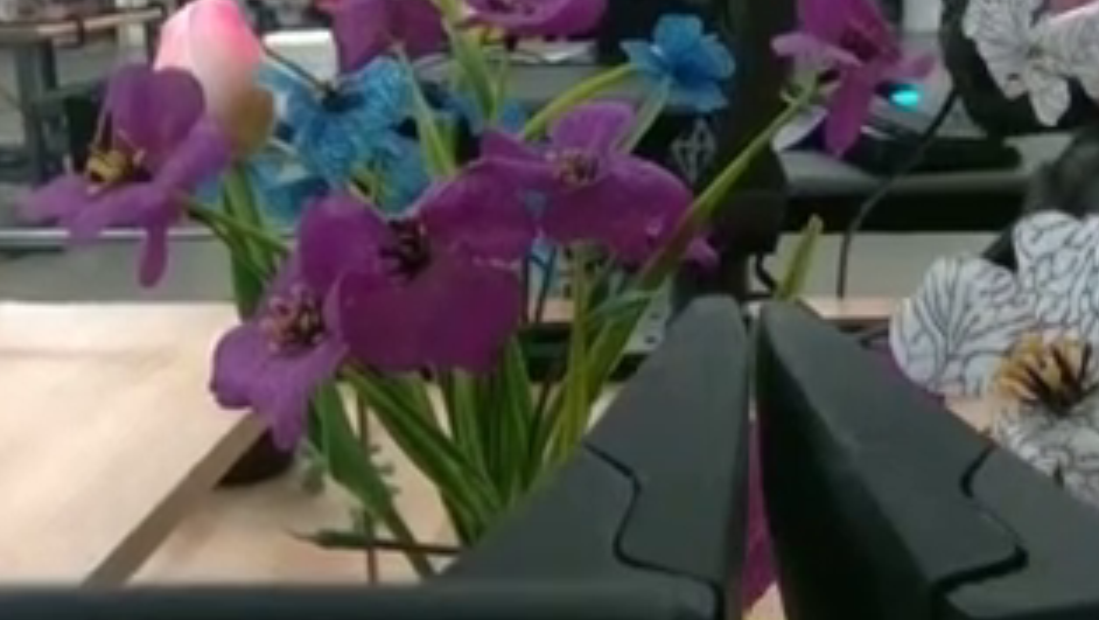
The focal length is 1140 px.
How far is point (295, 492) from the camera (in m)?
0.619
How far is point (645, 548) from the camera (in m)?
0.061
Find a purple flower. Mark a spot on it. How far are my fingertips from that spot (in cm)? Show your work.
Where the fingertips would meet: pixel (752, 347), depth ≈ 11.0 cm
Purple flower: pixel (159, 155), depth ≈ 20.0 cm
Forward = object depth - fingertip depth = 20.0 - 11.0 = 9.0 cm
Right of the fingertips ≈ -9.6 cm
Down from the fingertips ≈ -1.8 cm
Straight-line distance = √(forward² + right² + down²) = √(9.0² + (-9.6)² + (-1.8)²) = 13.3 cm
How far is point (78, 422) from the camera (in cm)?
37.6
